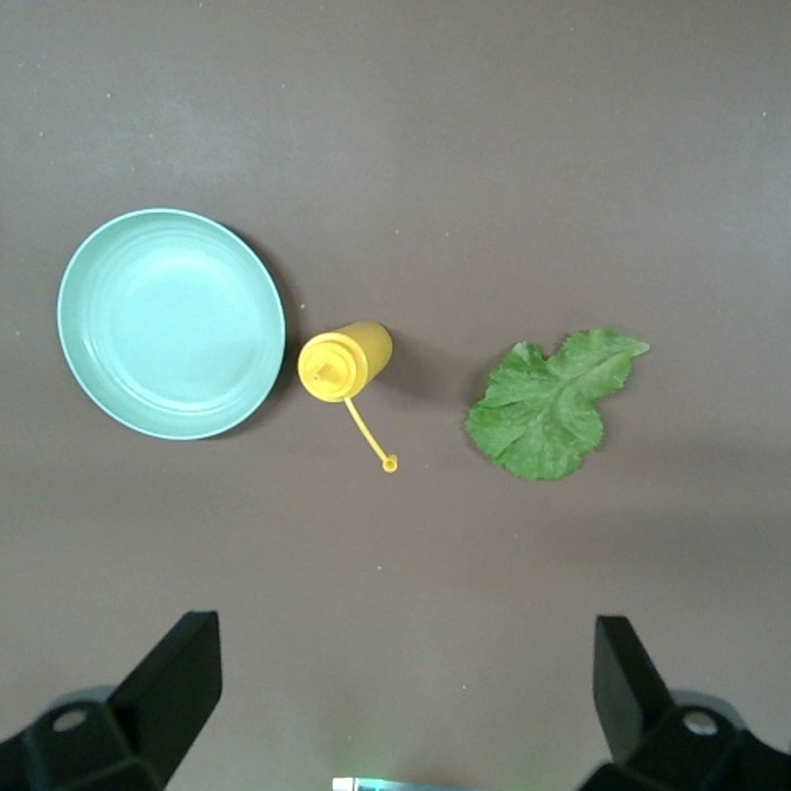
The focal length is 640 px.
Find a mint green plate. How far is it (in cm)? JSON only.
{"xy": [167, 312], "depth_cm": 56.2}
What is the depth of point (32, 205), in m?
0.554
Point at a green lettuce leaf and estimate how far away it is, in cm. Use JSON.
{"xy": [534, 424], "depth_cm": 56.6}
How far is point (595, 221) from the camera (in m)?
0.540
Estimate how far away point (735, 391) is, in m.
0.565
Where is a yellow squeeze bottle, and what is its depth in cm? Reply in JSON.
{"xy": [340, 361], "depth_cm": 41.8}
